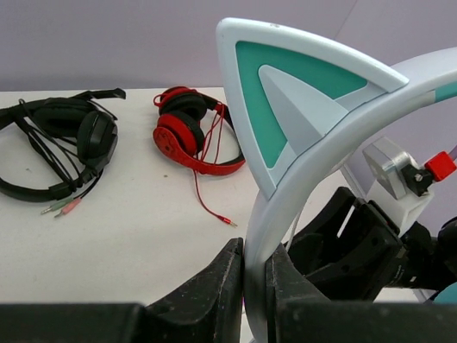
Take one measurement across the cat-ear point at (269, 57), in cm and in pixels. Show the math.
Real size ≈ 3.9 cm
Edges: (237, 19), (329, 129)
Size in pixels = √((329 - 237)² + (129 - 19)²) = 143 px
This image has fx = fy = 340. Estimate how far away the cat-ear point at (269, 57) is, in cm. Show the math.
Depth = focal length · real size / size in pixels = 340 · 3.9 / 143 = 9.3 cm
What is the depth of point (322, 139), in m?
0.102
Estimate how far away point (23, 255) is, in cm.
45.9
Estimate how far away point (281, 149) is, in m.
0.105
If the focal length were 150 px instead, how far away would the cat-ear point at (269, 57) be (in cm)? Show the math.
Depth = focal length · real size / size in pixels = 150 · 3.9 / 143 = 4.1 cm
